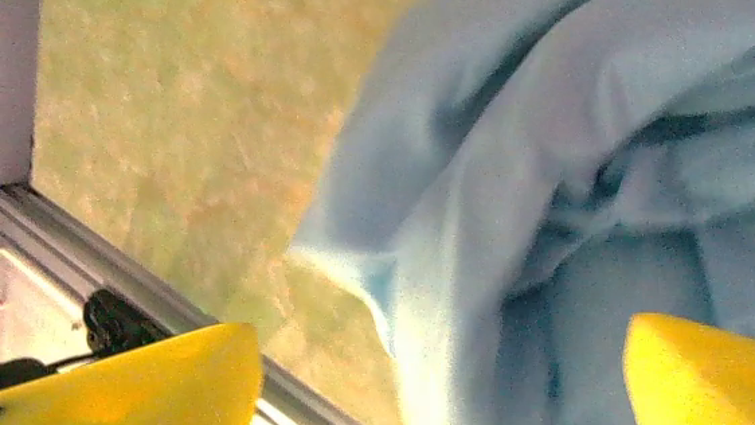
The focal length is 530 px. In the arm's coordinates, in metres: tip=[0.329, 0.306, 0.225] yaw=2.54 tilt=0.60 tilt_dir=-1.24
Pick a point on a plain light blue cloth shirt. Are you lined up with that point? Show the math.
Plain light blue cloth shirt: pixel (605, 131)
Going straight down, the gripper lands at: (615, 186)
Gap right in the image ≈ 0.000 m
Gap up in the image ≈ 0.027 m
Image right, in the arm's axes = (cos(yaw), sin(yaw)) = (cos(2.54), sin(2.54)) = (-0.824, 0.566)
Image up, in the arm's axes = (-sin(yaw), cos(yaw)) = (-0.566, -0.824)
Move = gap right × image right + gap up × image up = 0.000 × (-0.824, 0.566) + 0.027 × (-0.566, -0.824) = (-0.015, -0.022) m
New position = tip + move = (0.329, 0.306) + (-0.015, -0.022) = (0.314, 0.284) m
Distance to move = √((-0.015)² + (-0.022)²) = 0.027 m
Lined up (within 0.02 m)? 0.027 ≥ 0.02, so no
